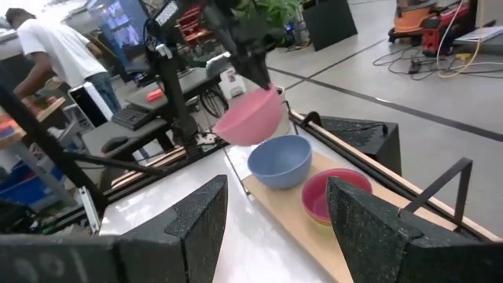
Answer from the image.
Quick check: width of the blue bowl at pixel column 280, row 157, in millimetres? 142 mm
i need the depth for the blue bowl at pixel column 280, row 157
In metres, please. I'd estimate 0.639 m.
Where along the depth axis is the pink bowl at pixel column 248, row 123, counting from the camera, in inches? 18.1 in, roughly.
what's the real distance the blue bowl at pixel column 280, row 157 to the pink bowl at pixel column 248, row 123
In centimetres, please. approx 20.8 cm
